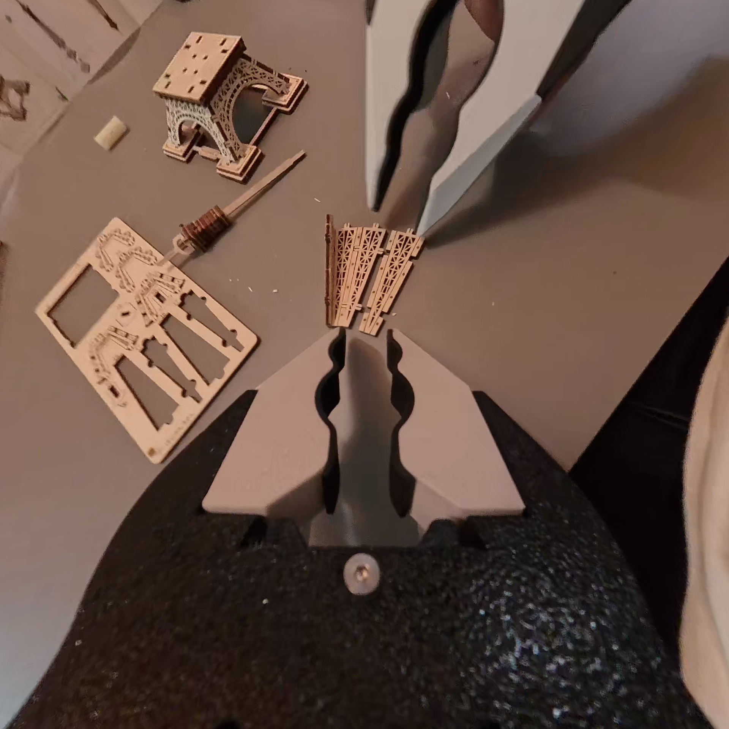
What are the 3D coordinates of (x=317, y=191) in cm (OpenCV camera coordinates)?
(-2.9, -10.7, 18.9)

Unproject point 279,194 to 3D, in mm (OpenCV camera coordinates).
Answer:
(-54, -108, 196)

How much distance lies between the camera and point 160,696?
0.126 feet

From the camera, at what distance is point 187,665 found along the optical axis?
1.61 inches

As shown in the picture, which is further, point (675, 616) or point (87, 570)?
point (87, 570)

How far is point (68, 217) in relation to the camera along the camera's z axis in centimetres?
24.2

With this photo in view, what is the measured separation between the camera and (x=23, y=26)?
244 mm

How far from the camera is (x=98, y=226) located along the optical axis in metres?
0.231

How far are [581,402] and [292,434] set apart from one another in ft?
0.397

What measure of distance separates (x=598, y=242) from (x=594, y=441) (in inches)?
3.89

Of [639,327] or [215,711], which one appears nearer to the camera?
[215,711]

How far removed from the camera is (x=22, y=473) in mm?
191

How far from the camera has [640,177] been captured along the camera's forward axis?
5.67 inches

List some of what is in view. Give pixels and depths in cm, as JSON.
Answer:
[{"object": "punched-out wooden sheet", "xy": [145, 335], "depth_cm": 19.1}, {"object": "joined group", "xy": [347, 276], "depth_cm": 16.7}, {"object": "small cream block", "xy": [111, 132], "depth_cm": 24.4}]

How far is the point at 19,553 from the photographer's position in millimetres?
178

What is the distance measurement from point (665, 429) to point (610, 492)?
0.044 metres

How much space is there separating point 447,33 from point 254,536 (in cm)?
20.6

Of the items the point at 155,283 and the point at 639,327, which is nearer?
the point at 639,327
